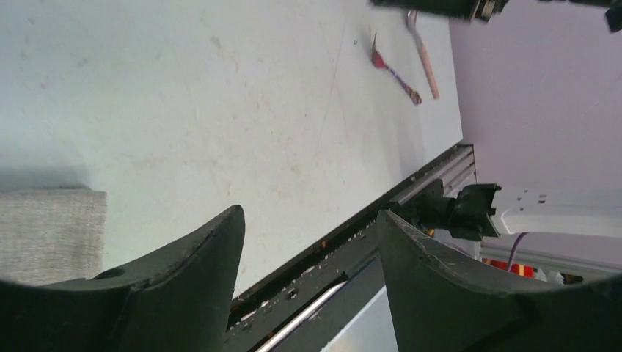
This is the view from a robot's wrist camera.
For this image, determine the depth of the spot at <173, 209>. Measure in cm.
That's 30.0cm.

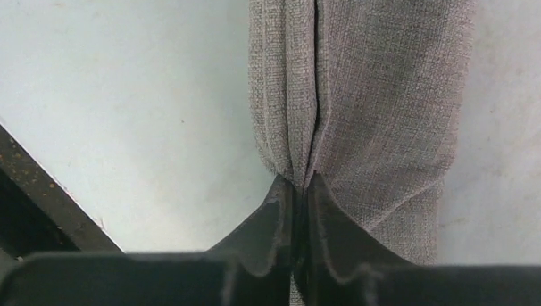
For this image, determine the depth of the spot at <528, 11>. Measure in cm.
That's 15.3cm.

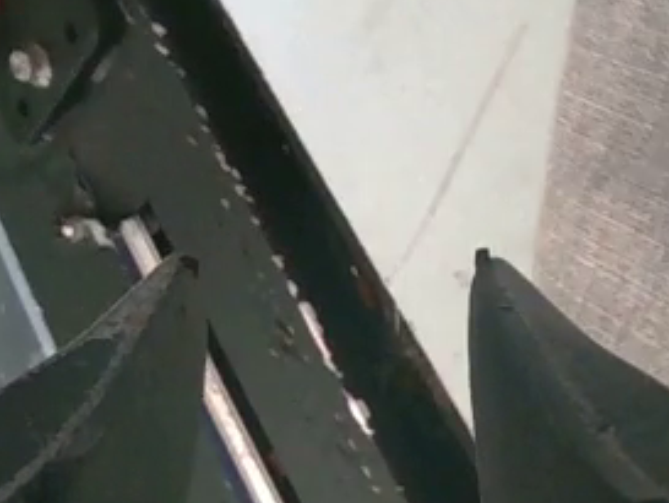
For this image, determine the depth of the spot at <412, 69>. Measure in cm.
That's 24.6cm.

